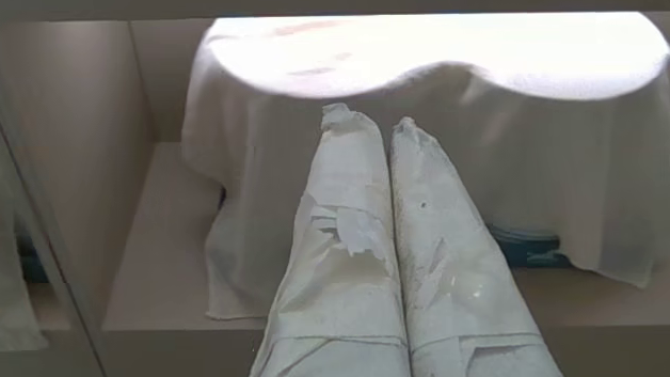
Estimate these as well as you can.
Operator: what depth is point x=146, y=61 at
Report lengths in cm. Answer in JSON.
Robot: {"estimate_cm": 95.6}
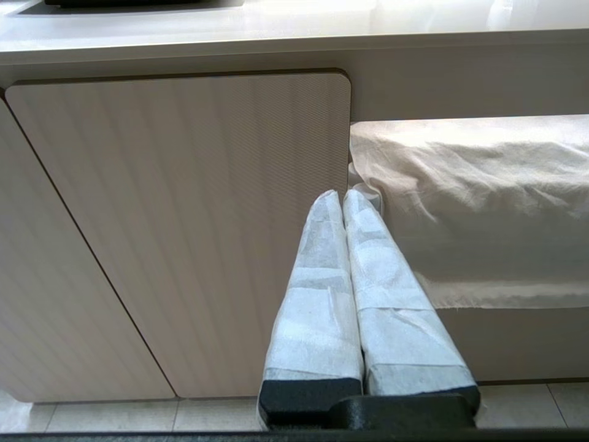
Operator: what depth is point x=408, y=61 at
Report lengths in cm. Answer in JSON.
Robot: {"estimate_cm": 45.7}
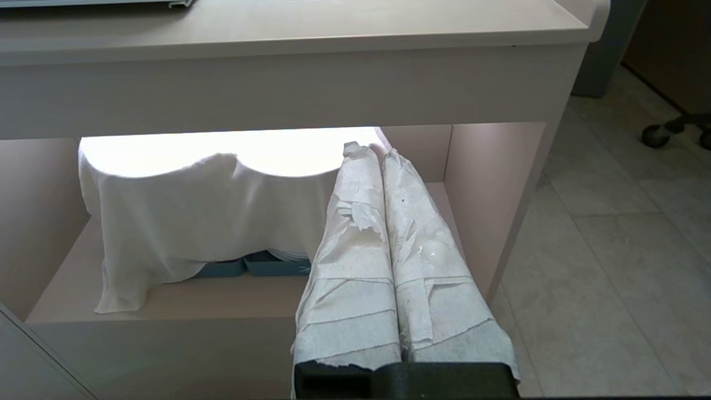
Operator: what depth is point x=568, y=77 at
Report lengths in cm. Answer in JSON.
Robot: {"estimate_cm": 42.2}
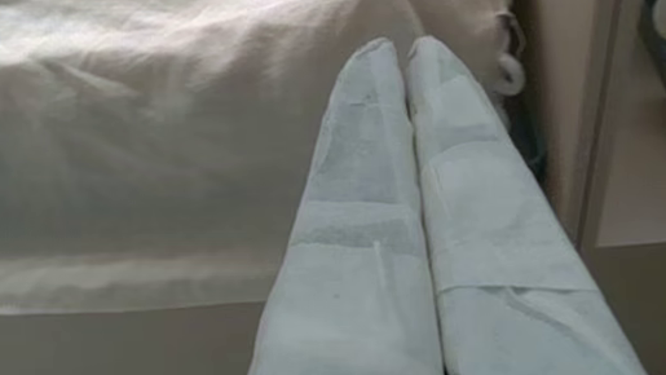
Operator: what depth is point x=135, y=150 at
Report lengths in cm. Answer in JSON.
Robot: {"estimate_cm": 77.8}
